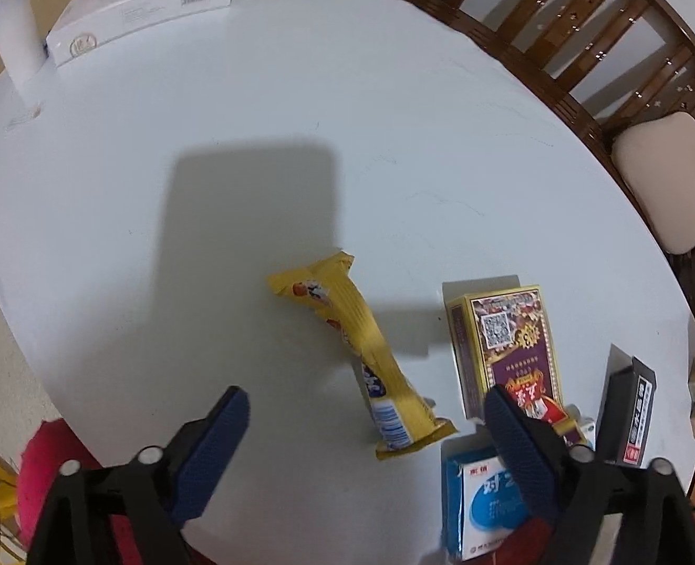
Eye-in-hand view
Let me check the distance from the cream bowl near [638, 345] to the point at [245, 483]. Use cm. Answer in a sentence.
I'd need a view that shows the cream bowl, and this one doesn't.
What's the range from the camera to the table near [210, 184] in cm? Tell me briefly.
Maybe 16.6 cm.
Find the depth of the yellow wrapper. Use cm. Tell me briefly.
About 12.9 cm.
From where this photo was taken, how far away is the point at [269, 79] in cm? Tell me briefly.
19.5 cm.
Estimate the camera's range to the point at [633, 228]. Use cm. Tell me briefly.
Somewhere near 25.7 cm.
